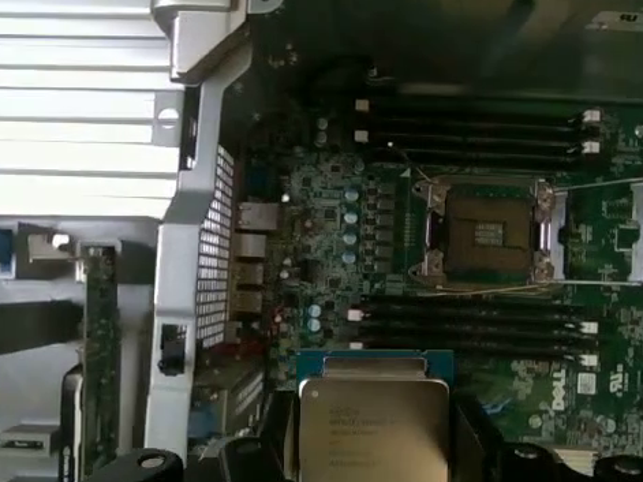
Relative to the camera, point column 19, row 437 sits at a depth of 35.3 cm.
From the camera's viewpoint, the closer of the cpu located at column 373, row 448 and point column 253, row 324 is the cpu located at column 373, row 448.
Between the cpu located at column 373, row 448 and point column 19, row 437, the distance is 31.8 cm.
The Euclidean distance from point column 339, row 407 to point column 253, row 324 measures 22.0 cm.
